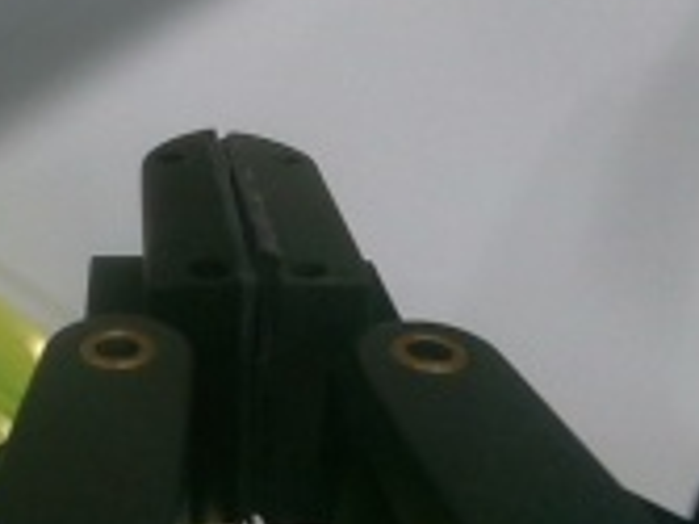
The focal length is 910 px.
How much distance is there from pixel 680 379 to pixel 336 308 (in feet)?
0.377

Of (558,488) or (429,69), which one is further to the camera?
(429,69)

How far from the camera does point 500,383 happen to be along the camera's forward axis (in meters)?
0.080

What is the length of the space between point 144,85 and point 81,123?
1.6cm

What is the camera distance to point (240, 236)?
0.096 m

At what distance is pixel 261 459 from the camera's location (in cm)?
8.8

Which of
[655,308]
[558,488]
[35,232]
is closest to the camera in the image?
[558,488]

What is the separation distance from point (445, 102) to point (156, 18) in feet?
0.214

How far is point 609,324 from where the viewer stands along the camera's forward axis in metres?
0.186

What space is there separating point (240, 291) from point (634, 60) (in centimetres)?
15.6

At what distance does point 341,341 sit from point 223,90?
114 mm

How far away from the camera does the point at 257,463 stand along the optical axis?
0.288 feet

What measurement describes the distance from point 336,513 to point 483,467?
22 mm

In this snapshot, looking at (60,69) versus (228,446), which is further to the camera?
(60,69)

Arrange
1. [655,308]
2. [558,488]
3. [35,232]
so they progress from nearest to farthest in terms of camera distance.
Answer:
[558,488]
[35,232]
[655,308]

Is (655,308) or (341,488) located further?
(655,308)

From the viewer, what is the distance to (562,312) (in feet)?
0.608

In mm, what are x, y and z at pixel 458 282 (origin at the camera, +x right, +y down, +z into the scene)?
(20, 4, 183)

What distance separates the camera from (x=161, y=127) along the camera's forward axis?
18.4 centimetres

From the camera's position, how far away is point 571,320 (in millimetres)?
185

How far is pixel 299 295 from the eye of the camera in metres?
0.088

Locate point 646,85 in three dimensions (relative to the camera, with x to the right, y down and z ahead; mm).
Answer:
(63, -39, 215)

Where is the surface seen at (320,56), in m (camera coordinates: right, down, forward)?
(-0.007, -0.045, 0.200)
